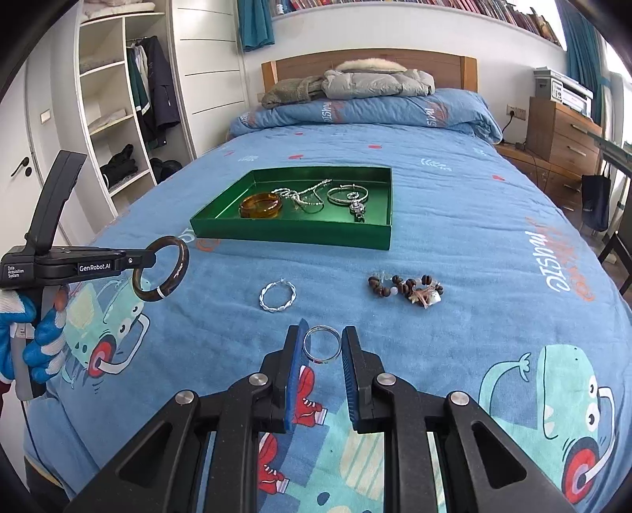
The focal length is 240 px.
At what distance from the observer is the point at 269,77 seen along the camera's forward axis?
4.661 feet

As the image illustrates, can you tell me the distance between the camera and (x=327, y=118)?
3.656 feet

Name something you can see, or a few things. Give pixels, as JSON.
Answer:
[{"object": "twisted silver hoop", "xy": [277, 296]}, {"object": "small silver ring", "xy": [321, 342]}, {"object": "wooden headboard", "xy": [434, 63]}, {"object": "brown bead bracelet", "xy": [407, 290]}, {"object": "wooden dresser", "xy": [565, 134]}]

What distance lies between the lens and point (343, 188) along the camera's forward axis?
424 millimetres

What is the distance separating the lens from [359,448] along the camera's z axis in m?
0.136

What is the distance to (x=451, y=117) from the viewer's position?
92.7cm

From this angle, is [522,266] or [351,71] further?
[351,71]

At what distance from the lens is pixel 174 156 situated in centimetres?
137.0

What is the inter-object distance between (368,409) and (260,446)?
128 millimetres

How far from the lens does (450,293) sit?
0.743 ft

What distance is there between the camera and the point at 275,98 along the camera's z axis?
1.124 m

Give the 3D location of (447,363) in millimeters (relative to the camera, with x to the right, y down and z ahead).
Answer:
(104, 78, 173)

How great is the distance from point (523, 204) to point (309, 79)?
1316 millimetres

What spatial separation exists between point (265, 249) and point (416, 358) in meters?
0.222

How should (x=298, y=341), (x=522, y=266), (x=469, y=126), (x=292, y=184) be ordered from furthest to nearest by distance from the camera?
1. (x=469, y=126)
2. (x=292, y=184)
3. (x=522, y=266)
4. (x=298, y=341)

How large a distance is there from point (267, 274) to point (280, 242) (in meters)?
0.061

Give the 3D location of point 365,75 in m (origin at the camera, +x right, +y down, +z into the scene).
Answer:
(0.231, -1.026, 0.975)

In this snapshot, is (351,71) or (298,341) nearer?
(298,341)
